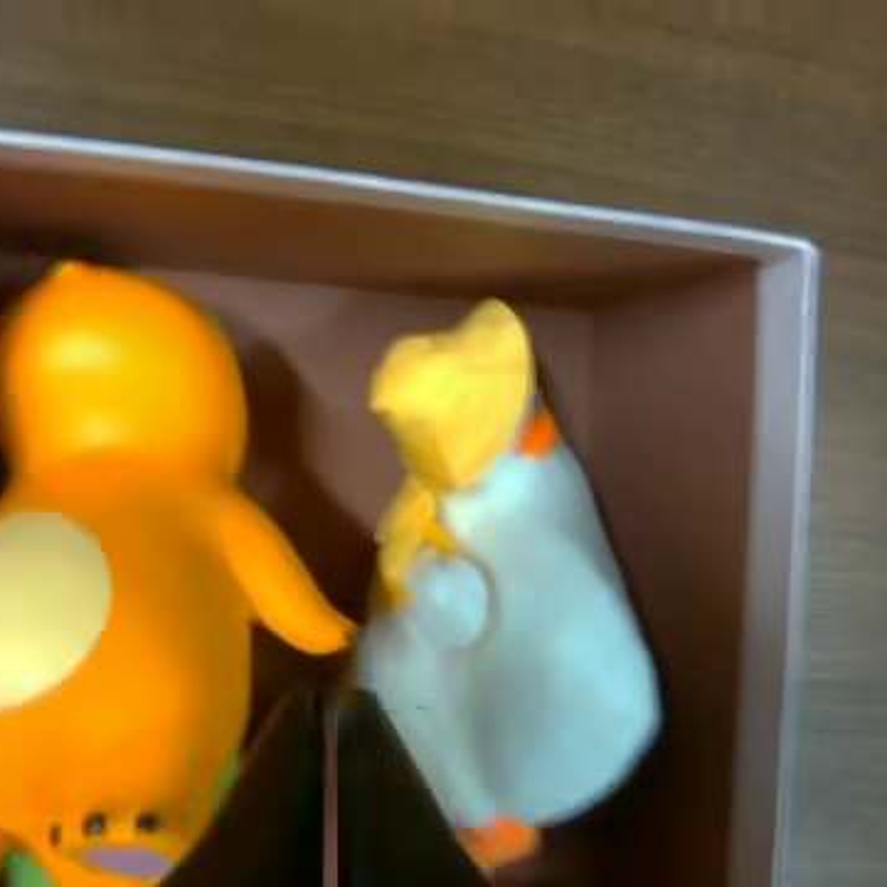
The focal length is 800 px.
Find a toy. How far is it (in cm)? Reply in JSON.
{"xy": [503, 656], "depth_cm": 18.4}
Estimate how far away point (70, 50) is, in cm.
23.1
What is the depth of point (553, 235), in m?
0.172
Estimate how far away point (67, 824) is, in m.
0.117
